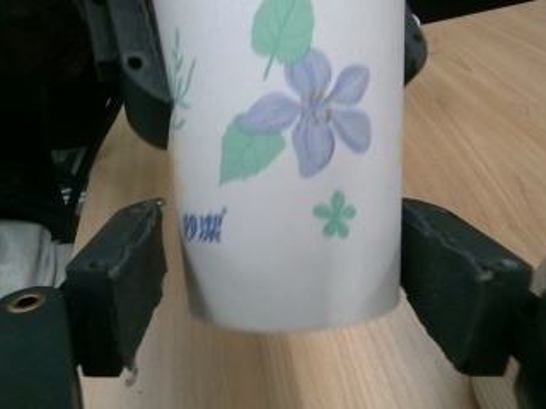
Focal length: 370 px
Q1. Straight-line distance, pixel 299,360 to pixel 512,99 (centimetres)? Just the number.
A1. 31.5

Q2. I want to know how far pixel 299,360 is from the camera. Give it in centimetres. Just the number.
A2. 21.5

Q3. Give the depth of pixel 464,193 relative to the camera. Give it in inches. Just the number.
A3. 11.3

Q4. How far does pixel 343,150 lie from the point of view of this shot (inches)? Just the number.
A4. 2.8

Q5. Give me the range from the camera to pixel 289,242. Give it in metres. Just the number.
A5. 0.072

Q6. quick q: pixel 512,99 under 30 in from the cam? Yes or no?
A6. Yes

